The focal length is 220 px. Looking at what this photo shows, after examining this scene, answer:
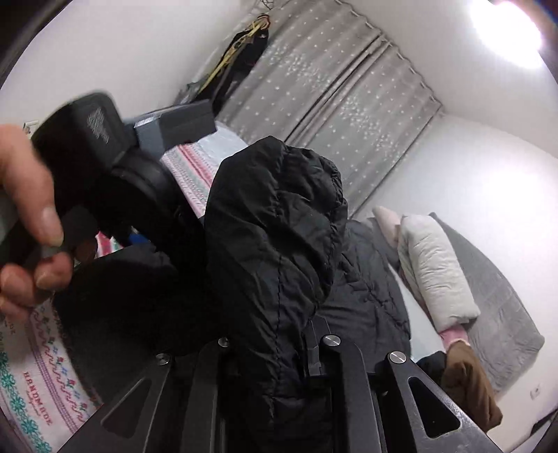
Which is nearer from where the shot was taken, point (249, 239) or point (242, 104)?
point (249, 239)

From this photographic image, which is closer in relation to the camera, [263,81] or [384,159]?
[263,81]

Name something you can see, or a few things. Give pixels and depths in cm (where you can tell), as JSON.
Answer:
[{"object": "jacket", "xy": [276, 237], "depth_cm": 9.5}, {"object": "brown garment", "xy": [467, 380]}]

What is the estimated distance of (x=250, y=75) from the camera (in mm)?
1707

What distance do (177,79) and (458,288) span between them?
2.808 metres

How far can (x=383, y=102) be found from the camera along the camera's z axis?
197.7 cm

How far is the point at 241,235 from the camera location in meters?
0.090

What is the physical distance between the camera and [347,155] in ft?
7.663

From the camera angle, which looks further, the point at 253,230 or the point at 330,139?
the point at 330,139

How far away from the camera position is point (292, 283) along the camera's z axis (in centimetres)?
8.6

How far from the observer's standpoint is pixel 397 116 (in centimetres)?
208.4

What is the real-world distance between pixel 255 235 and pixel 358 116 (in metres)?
2.626

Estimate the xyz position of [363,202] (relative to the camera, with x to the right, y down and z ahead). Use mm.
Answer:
(1112, -540, 2711)

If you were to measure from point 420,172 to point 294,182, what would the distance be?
2.890m

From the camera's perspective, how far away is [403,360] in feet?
0.207

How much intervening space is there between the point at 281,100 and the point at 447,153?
2120 mm

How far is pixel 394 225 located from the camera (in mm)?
1493

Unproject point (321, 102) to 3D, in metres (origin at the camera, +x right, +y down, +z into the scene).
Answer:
(0.438, -1.519, 1.955)
